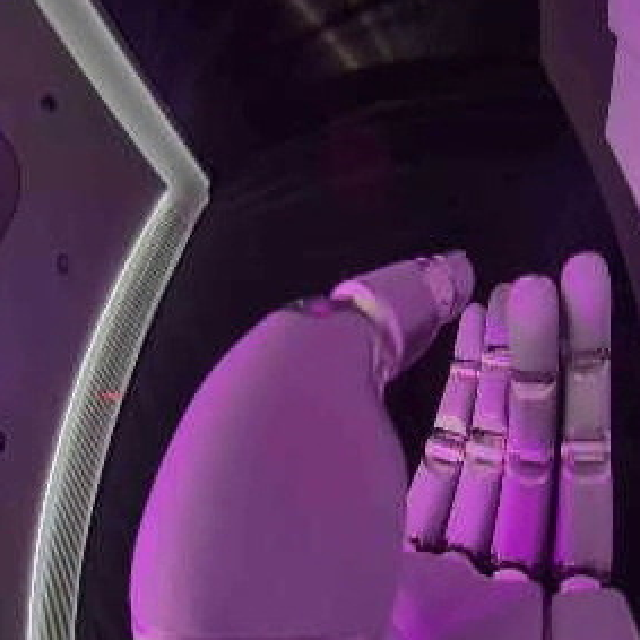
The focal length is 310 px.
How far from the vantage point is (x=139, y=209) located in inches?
59.52

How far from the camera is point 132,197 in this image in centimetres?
149.5

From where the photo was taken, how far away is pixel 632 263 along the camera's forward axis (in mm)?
232

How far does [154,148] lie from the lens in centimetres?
161.4

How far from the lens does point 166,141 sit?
1.664 meters

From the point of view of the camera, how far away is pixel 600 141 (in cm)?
27.7
